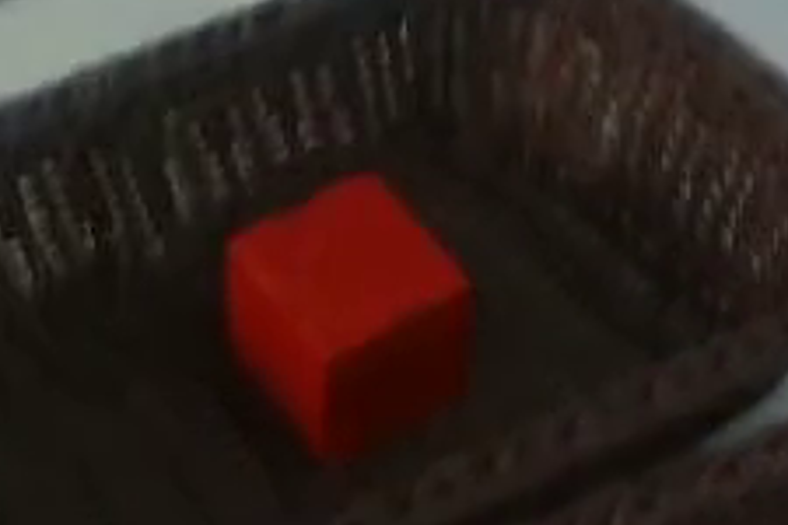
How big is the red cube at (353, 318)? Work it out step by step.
Actual size ≈ 6.8 cm
Endpoints: (299, 209), (408, 428)
Size in pixels = sqrt((408 - 299)^2 + (428 - 209)^2) = 245 px
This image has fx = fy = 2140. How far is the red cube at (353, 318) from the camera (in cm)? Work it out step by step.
Distance from the camera = focal length * actual size / size in pixels = 2140 * 6.8 / 245 = 59.4 cm
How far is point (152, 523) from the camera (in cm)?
59.3
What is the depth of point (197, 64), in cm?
65.1
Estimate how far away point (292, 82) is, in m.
0.668
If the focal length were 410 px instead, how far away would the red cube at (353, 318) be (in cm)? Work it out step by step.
Distance from the camera = focal length * actual size / size in pixels = 410 * 6.8 / 245 = 11.4 cm
